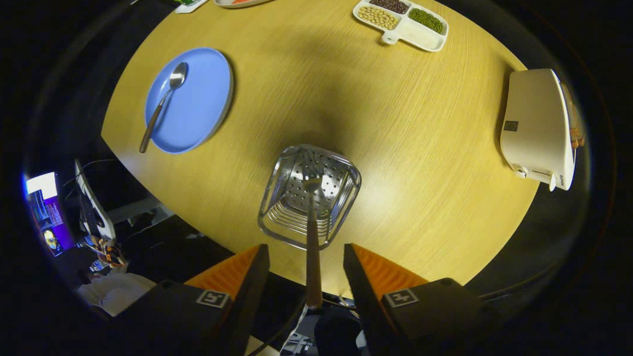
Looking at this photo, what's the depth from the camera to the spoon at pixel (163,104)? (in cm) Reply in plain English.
About 25.9 cm.
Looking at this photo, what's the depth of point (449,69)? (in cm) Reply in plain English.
About 20.3 cm.
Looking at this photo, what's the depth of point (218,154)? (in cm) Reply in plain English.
About 27.6 cm.
